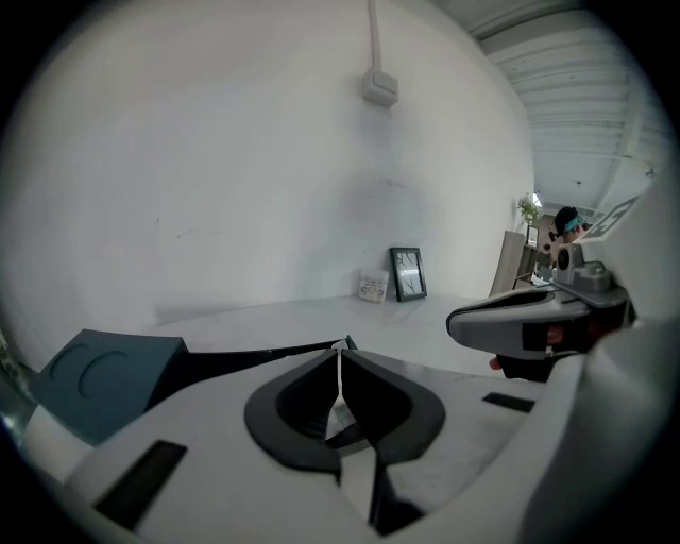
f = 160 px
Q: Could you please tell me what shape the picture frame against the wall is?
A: The picture frame is rectangular.
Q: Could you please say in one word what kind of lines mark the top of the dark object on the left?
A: Curved
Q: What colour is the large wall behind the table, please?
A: White or pale grey
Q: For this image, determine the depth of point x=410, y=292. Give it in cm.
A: 44.0
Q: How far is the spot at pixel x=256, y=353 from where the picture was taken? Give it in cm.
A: 17.6
